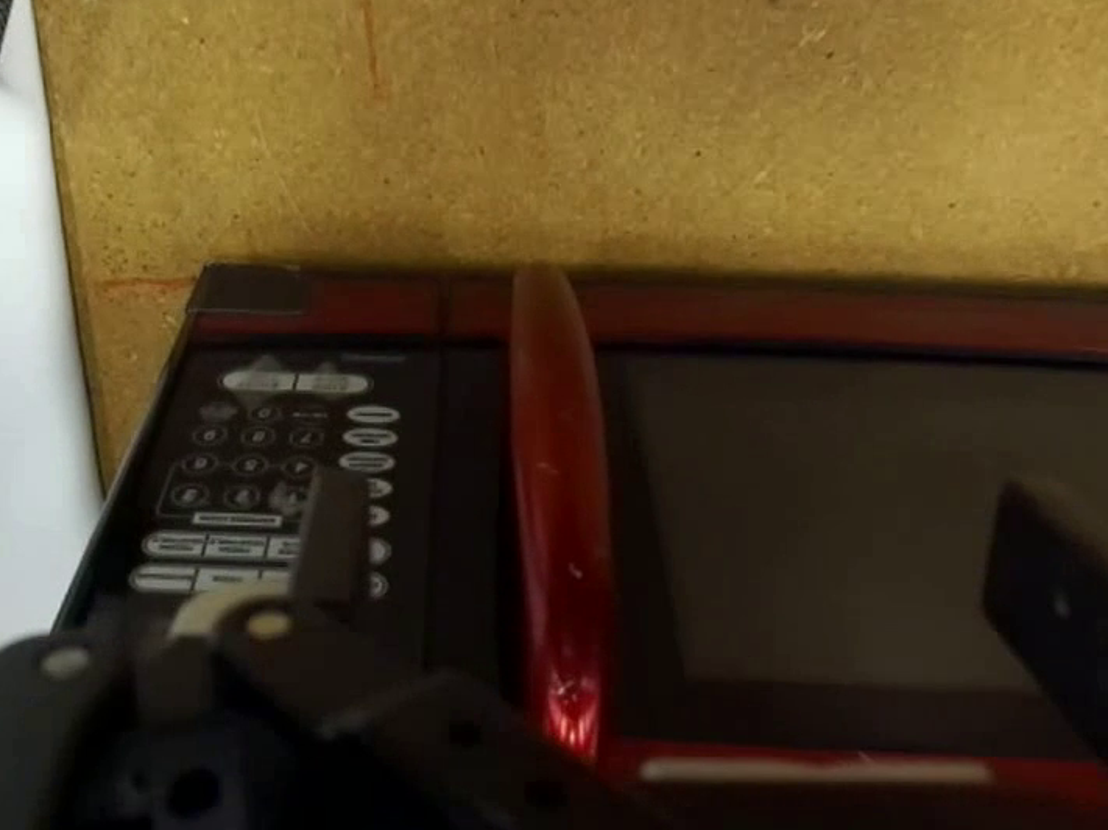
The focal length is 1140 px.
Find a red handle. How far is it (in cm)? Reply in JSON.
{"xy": [554, 372], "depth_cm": 33.0}
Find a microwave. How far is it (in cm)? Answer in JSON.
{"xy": [684, 466], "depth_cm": 37.4}
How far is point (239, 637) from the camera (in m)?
0.113
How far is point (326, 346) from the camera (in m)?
0.417
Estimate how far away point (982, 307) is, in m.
0.454
